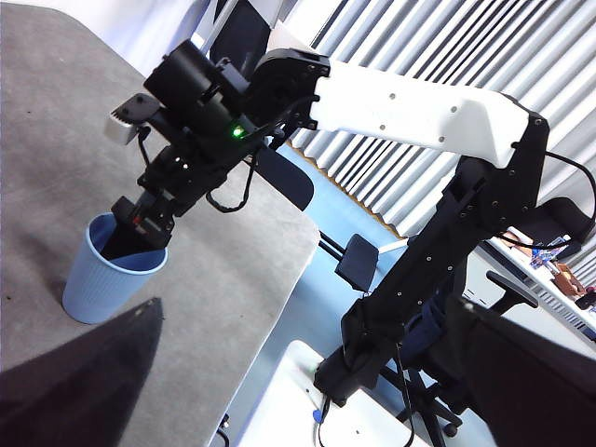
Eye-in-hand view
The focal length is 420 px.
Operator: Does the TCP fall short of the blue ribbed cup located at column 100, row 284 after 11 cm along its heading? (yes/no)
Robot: yes
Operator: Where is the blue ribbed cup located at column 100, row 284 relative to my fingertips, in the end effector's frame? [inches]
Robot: left 7.9, down 5.1 and forward 10.1
